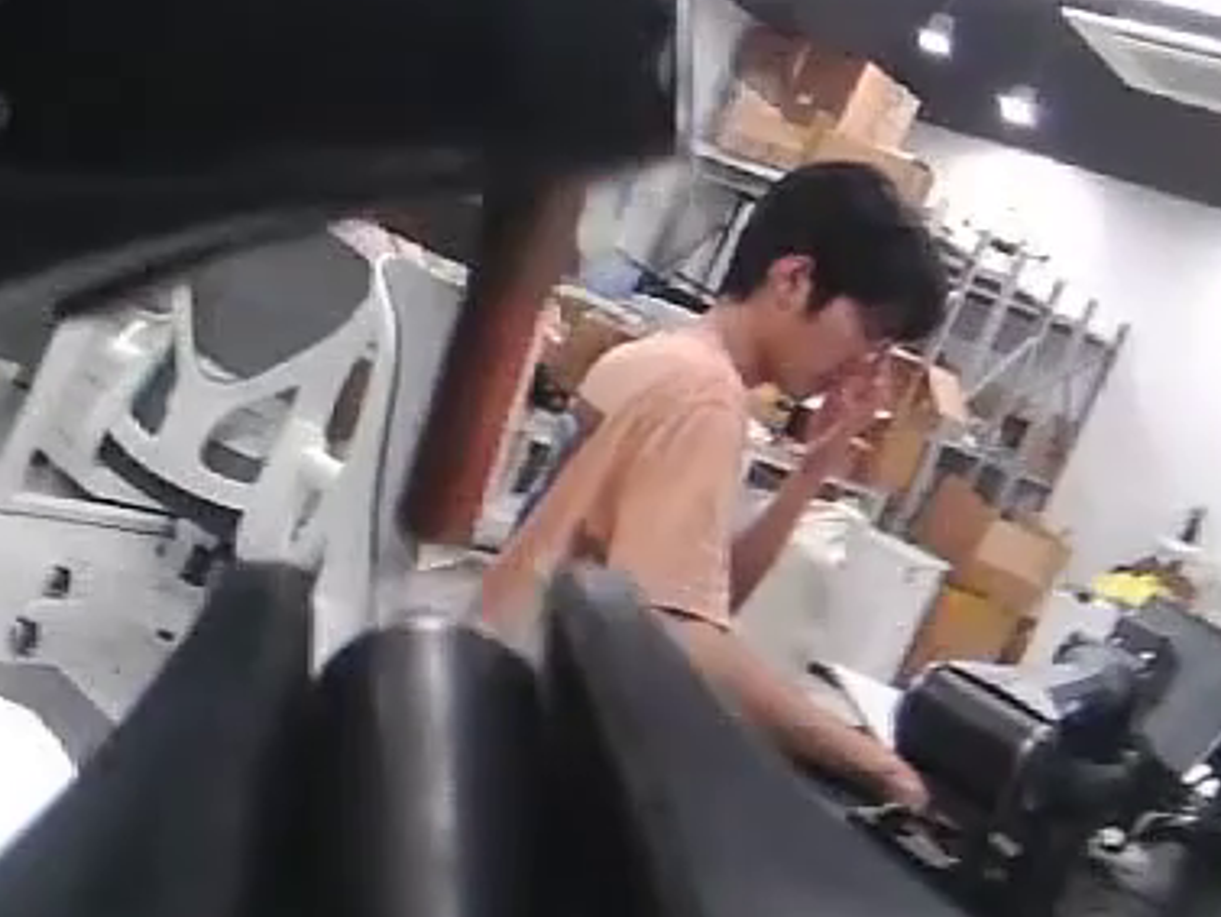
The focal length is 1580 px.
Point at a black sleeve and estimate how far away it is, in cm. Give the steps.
Pixel: (432, 834)
Edge pixels: (295, 858), (544, 849)
Size in the image = √((544 − 295)² + (858 − 849)²) = 249 px
Physical size ≈ 1.5 cm
Depth = focal length × physical size / size in the image = 1580 × 1.5 / 249 = 9.5 cm
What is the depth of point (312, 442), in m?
2.913
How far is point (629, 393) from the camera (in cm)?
181.9
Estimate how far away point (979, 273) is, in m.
6.139
